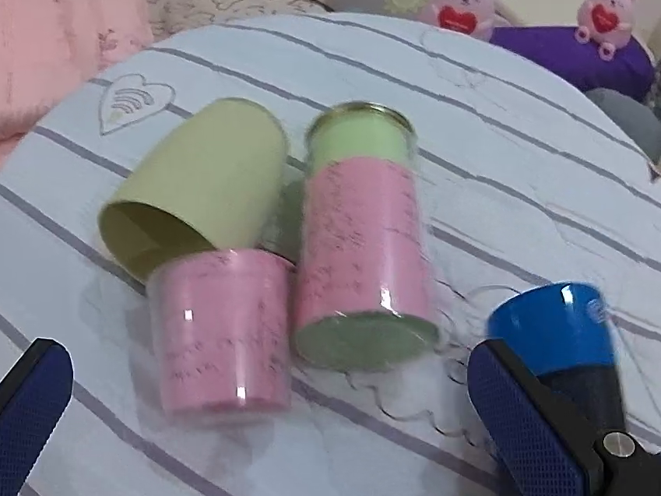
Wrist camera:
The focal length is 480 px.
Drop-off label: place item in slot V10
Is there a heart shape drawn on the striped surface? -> Yes, there is.
distance camera the pink cup located at (223, 343) -> Approx. 7.3 inches.
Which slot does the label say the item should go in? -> Slot V10
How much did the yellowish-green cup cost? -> The photo can't tell me what that cup cost.
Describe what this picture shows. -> Several cup-like containers in pink, green and blue sit on a rounded, striped white surface, with dark gripper fingers at the edges and plush-looking items behind.
The round table located at (550, 176) and the blue can located at (562, 328): which is further from the camera? -> The round table.
